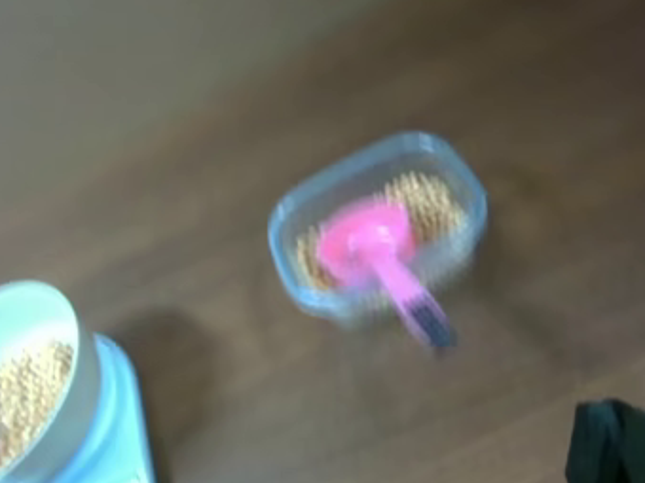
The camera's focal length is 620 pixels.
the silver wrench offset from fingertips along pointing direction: Not visible.
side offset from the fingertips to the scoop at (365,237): 5.3 centimeters to the right.
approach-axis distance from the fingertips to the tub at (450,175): 37.4 centimeters.
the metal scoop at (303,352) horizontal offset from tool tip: Not in this picture.
